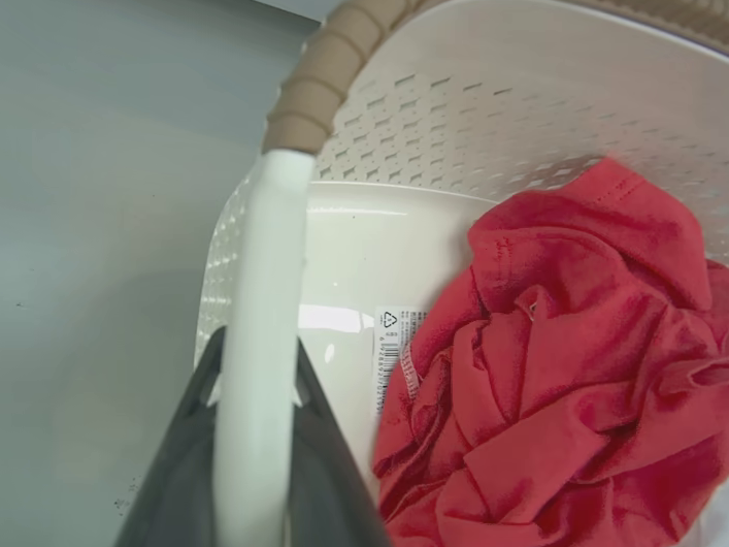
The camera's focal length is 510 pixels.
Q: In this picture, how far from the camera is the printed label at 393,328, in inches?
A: Around 9.1 inches
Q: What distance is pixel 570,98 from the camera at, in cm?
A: Around 17.6 centimetres
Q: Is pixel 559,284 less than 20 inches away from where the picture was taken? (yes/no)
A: Yes
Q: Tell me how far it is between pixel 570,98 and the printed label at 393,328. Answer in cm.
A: Around 10.9 centimetres
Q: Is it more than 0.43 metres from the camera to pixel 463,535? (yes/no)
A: No
